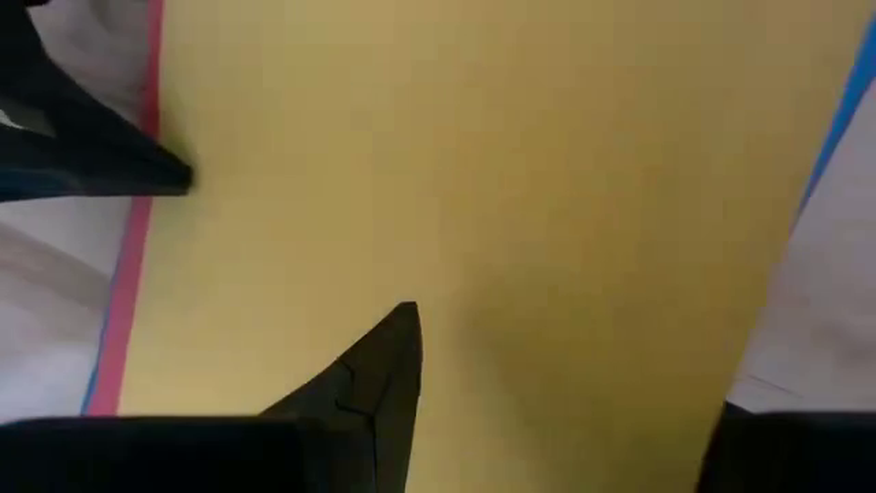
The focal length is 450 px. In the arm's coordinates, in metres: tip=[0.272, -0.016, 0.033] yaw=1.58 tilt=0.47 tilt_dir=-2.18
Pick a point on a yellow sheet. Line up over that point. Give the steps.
Yellow sheet: pixel (522, 163)
Spot straight below the gripper: (517, 294)
Offset right in the image ≈ 0.000 m
Offset up in the image ≈ 0.042 m
Image right, in the arm's axes = (cos(yaw), sin(yaw)) = (cos(1.58), sin(1.58)) = (-0.009, 1.000)
Image up, in the arm's axes = (-sin(yaw), cos(yaw)) = (-1.000, -0.009)
Move = offset right × image right + offset up × image up = 0.000 × (-0.009, 1.000) + 0.042 × (-1.000, -0.009) = (-0.042, 0.000) m
New position = tip + move = (0.272, -0.016) + (-0.042, 0.000) = (0.230, -0.016) m
Length of the move = √((-0.042)² + 0.000²) = 0.042 m
Already lined up (within 0.02 m)? 0.042 ≥ 0.02, so no
